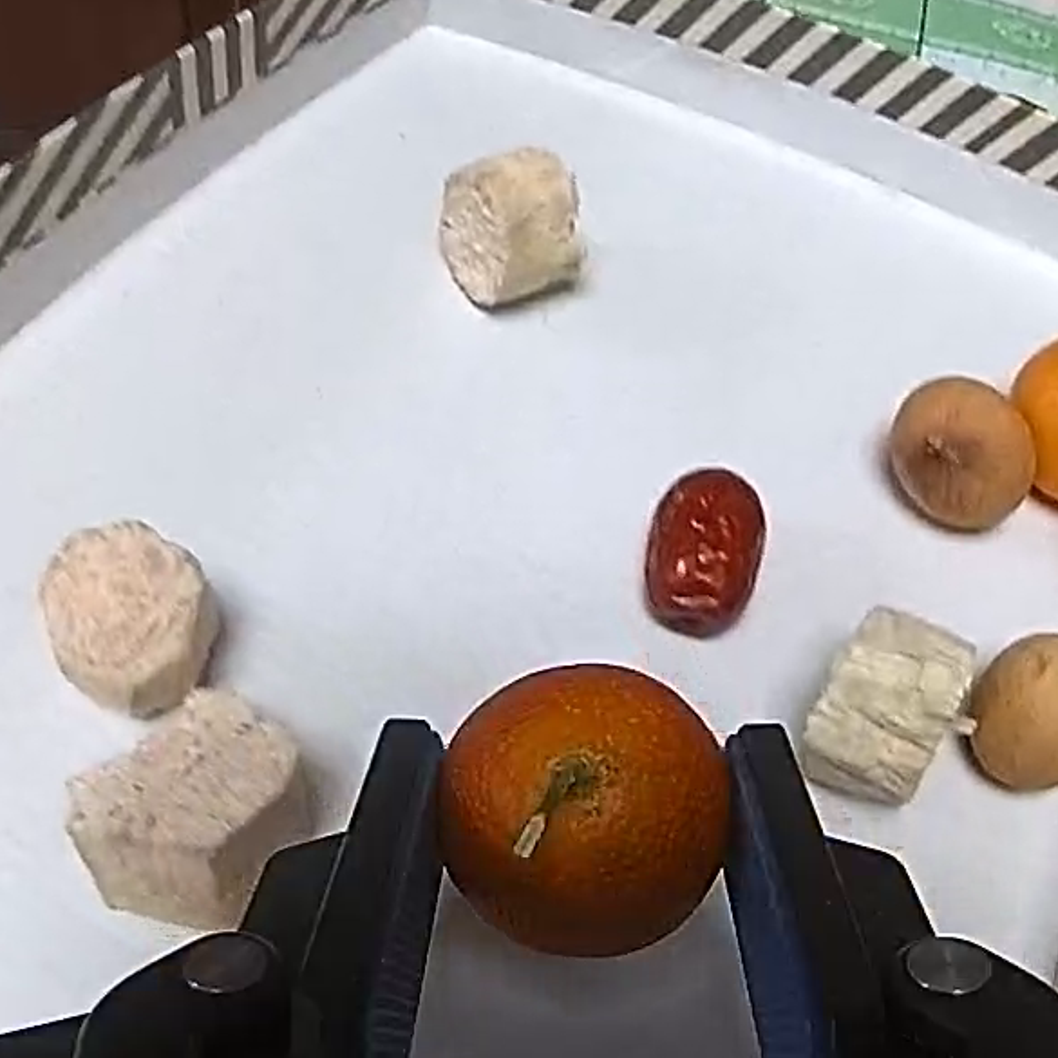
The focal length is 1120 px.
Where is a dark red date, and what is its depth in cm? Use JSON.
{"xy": [706, 525], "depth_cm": 18.0}
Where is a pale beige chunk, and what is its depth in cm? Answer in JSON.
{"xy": [174, 827], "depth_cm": 13.0}
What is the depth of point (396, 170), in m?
0.256
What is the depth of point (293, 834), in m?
0.140
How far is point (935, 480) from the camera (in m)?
0.197
